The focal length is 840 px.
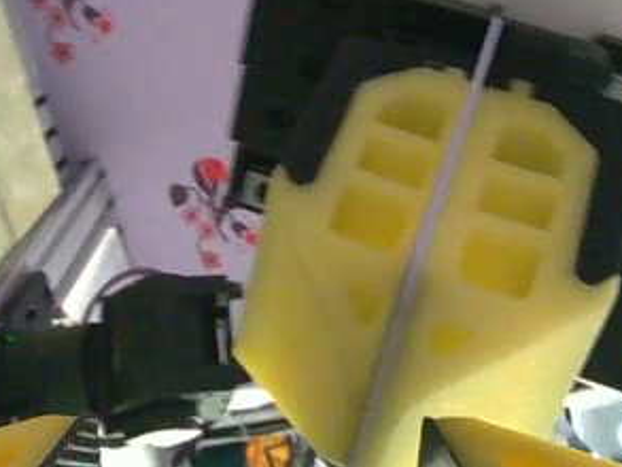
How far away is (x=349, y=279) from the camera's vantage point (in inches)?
4.47

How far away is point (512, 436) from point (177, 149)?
70.8cm

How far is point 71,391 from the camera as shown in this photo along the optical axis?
0.466 metres

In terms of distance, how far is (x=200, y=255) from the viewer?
2.680ft

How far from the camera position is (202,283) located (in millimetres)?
476

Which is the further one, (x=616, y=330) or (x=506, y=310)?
(x=616, y=330)

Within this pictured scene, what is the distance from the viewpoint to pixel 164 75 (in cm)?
74.6

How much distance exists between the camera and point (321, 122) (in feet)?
0.426

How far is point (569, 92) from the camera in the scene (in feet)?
0.458

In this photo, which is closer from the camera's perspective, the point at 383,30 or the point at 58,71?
the point at 383,30

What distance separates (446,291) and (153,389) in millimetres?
354

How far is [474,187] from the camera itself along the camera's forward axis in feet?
0.407

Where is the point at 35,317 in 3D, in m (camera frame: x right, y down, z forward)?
(-0.185, 0.056, 0.554)

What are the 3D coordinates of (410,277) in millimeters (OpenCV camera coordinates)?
(13, 6, 114)

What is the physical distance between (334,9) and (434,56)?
2.7cm

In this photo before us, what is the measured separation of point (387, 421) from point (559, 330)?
0.026 metres

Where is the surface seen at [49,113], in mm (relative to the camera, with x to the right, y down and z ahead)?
(-236, -108, 731)

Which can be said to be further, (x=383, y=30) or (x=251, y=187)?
(x=251, y=187)

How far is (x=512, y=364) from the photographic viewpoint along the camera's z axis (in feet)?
0.364

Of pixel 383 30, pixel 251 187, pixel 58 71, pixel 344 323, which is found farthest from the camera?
pixel 58 71

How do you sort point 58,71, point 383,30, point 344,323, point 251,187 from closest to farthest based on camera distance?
point 344,323 → point 383,30 → point 251,187 → point 58,71

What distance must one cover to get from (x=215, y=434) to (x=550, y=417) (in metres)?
0.733

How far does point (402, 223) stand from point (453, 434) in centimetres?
3.6
